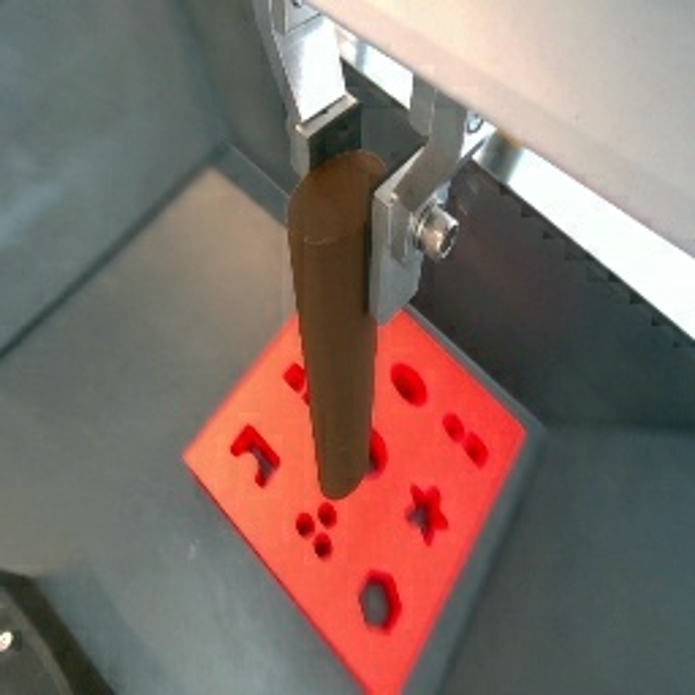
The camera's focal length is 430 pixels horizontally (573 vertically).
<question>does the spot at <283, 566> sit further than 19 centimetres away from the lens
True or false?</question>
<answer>True.</answer>
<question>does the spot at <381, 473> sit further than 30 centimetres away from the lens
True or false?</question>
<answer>True.</answer>
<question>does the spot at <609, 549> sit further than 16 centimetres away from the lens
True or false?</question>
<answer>True.</answer>
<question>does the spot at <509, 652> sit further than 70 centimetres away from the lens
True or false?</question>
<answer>False.</answer>
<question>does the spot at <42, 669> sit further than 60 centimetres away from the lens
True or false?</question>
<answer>False.</answer>
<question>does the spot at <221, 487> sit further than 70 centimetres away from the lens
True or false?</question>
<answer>False.</answer>
